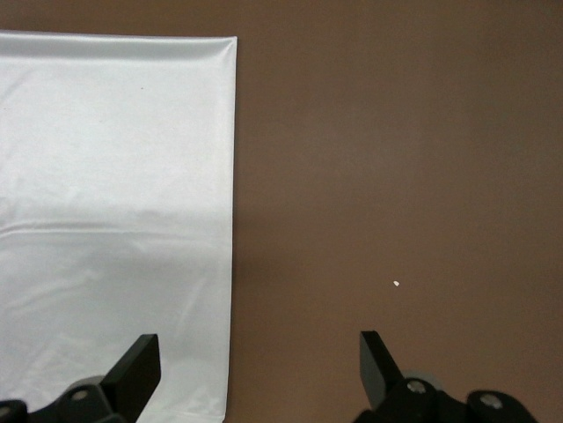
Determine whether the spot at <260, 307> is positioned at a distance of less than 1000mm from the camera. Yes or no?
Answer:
yes
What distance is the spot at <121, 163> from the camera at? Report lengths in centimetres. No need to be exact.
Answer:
About 58cm.
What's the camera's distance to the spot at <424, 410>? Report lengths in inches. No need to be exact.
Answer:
Its depth is about 4in.
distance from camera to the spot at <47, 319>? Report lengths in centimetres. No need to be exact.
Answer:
About 61cm from the camera.
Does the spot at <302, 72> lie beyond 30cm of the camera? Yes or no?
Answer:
yes
